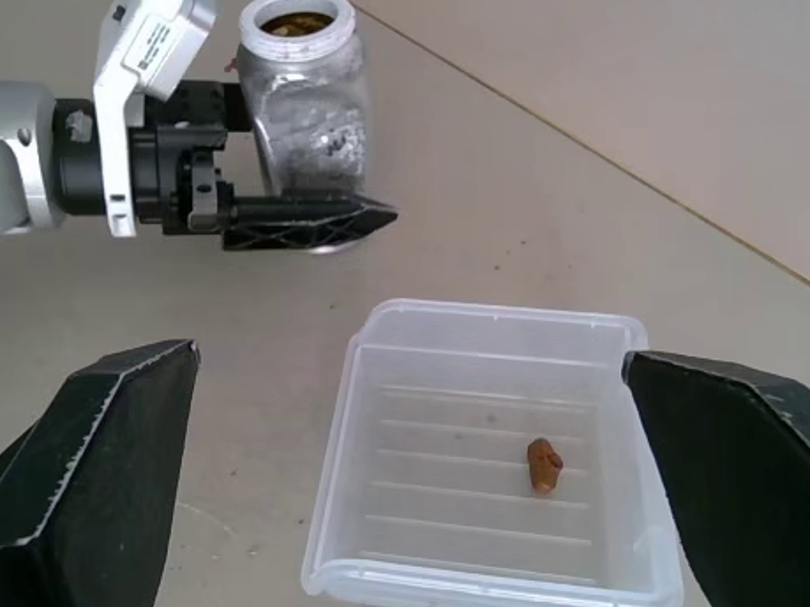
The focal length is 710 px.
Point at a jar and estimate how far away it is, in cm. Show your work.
Location: (300, 60)
Opposite edges: (245, 100), (366, 85)
Size in pixels = sqrt((366 - 245)**2 + (100 - 85)**2) = 122 px
Real size ~ 5.1 cm
Distance from the camera = focal length * real size / size in pixels = 710 * 5.1 / 122 = 29.7 cm
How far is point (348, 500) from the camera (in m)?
0.257
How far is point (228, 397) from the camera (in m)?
0.286
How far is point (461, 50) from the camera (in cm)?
44.8
